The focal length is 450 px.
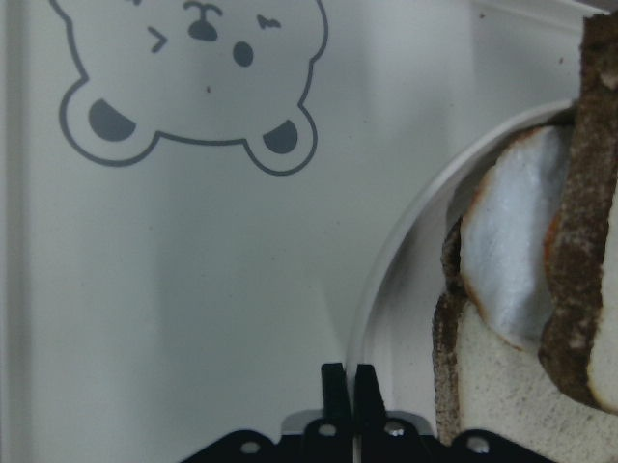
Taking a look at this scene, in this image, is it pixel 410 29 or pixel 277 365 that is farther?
pixel 410 29

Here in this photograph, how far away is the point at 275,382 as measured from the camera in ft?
0.673

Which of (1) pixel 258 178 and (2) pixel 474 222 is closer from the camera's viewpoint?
(2) pixel 474 222

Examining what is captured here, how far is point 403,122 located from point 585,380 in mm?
141

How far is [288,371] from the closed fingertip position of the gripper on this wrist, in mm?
53

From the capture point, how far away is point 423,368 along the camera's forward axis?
19.0cm

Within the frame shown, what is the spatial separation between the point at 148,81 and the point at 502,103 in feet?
0.634

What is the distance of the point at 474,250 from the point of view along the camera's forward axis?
0.573 ft

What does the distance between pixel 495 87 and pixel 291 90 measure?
0.416 ft

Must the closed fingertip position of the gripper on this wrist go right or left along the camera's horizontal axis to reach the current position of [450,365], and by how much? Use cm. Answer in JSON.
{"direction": "right", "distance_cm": 4.6}

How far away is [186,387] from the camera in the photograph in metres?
0.189

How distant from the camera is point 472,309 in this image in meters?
0.185

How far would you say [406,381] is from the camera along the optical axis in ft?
0.622

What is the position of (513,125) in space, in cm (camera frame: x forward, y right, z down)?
(17.0, 7.7, -4.1)

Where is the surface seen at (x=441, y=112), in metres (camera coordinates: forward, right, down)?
(0.241, 0.070, -0.065)

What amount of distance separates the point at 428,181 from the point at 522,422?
12.0cm

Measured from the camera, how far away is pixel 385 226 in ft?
0.748

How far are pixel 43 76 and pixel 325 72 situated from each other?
118mm

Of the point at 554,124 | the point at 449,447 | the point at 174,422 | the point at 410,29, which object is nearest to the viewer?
the point at 449,447

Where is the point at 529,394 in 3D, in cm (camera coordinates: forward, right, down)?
(18.7, 9.1, 6.8)

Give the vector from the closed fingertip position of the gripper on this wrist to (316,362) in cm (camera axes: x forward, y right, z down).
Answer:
(5.3, -1.0, 0.4)

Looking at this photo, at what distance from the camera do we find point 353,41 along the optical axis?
0.219 metres

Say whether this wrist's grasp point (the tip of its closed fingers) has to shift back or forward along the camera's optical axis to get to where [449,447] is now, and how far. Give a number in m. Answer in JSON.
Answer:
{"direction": "back", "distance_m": 0.052}

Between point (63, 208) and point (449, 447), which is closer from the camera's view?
point (449, 447)

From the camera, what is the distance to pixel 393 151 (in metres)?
0.229

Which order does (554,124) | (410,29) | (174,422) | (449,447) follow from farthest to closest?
(410,29), (174,422), (554,124), (449,447)

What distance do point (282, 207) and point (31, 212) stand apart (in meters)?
0.099
